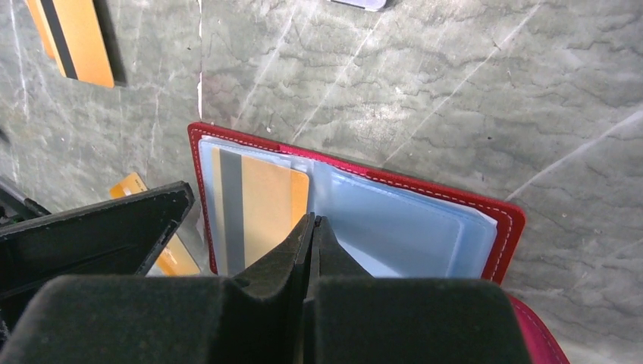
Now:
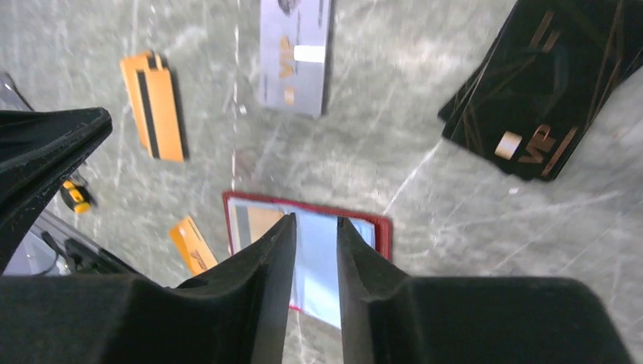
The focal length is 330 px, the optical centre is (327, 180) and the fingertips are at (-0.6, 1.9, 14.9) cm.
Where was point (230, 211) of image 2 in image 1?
[201, 167]
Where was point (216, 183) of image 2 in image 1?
[173, 129]
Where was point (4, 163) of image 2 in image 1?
out of view
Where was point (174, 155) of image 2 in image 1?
[99, 74]
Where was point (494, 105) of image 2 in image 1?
out of view
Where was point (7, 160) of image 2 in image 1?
out of view
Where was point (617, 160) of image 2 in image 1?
out of view
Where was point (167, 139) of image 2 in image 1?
[84, 46]
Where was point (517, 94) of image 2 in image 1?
out of view
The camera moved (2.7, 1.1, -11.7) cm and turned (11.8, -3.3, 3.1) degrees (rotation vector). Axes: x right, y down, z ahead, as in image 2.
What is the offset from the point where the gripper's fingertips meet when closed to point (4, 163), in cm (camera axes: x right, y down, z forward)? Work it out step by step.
Same point in image 1: out of view, so can't triangulate
Depth ~ 15.4 cm
Right of the camera = (x - centre x) * depth / focal length = (4 - 327) * 15.4 / 330 = -15.1 cm
Down from the camera = (y - centre y) * depth / focal length = (163 - 180) * 15.4 / 330 = -0.8 cm
Offset = (right, down, depth) - fingertips = (-15.1, -0.8, 15.4) - (-0.6, 1.9, 14.9) = (-14.5, -2.7, 0.5) cm
Between the fingers? no
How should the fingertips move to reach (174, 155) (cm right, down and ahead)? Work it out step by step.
Same point in image 1: (99, 74)
Lens distortion: small
Without the rotation = (99, 74) rotated by (-11.8, 3.3, -3.1) degrees = (131, 159)
Disparity in x = 131 - 174 = -43 px
Pixels from centre = 131 - 327 = -196 px
Depth = (focal length * move right - pixels from centre * move ahead) / disparity = (330 * 2.7 - (-196) * (-11.7)) / (-43) = (891 - 2293.2) / (-43) = -1402.2 / (-43) = 32.6 cm
Right of the camera = (x - centre x) * depth / focal length = (174 - 327) * 32.6 / 330 = -15.1 cm
Down from the camera = (y - centre y) * depth / focal length = (155 - 180) * 32.6 / 330 = -2.5 cm
Offset = (right, down, depth) - fingertips = (-15.1, -2.5, 32.6) - (-0.6, 1.9, 14.9) = (-14.5, -4.4, 17.7) cm
Between the fingers? no
